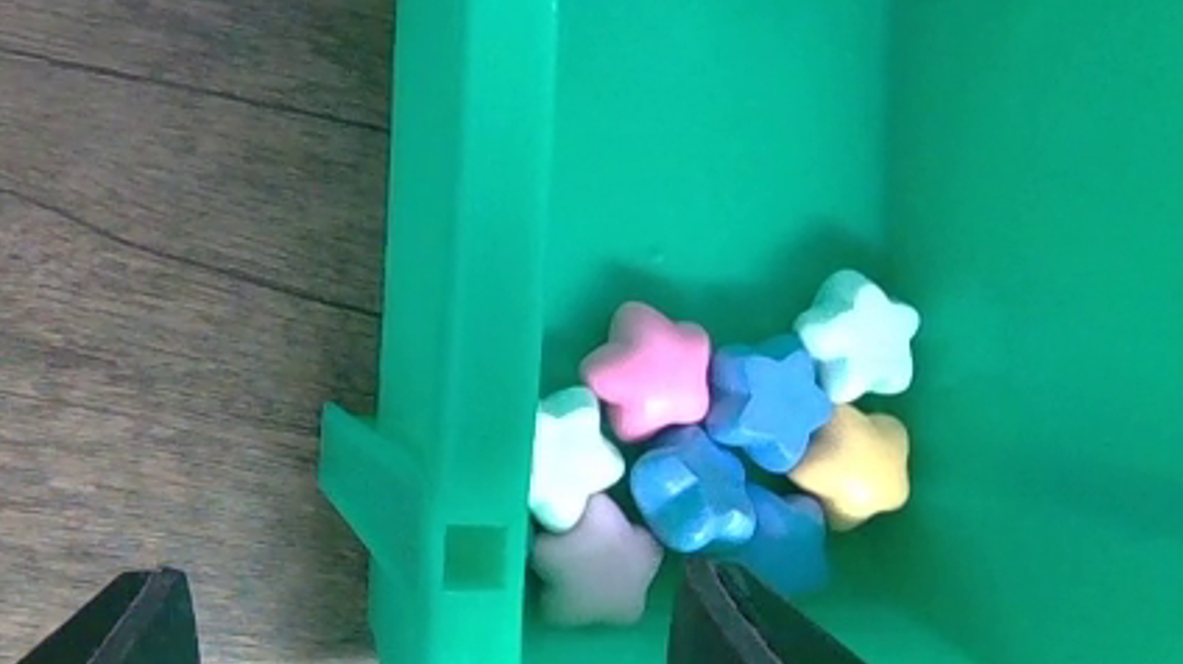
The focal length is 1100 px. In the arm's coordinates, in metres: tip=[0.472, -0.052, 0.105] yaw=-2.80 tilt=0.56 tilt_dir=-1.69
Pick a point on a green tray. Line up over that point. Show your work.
Green tray: at (1028, 110)
Where the gripper would land: (383, 574)
Gap right in the picture ≈ 0.118 m
Gap up in the picture ≈ 0.059 m
Picture right, in the arm's axes = (cos(yaw), sin(yaw)) = (cos(-2.80), sin(-2.80)) = (-0.942, -0.335)
Picture up, in the arm's axes = (-sin(yaw), cos(yaw)) = (0.335, -0.942)
Move = gap right × picture right + gap up × picture up = 0.118 × (-0.942, -0.335) + 0.059 × (0.335, -0.942) = (-0.091, -0.095) m
Target = tip + move = (0.472, -0.052) + (-0.091, -0.095) = (0.381, -0.147) m
Length of the move = √((-0.091)² + (-0.095)²) = 0.132 m
Lined up to begin with (within 0.02 m)? 0.132 ≥ 0.02, so no
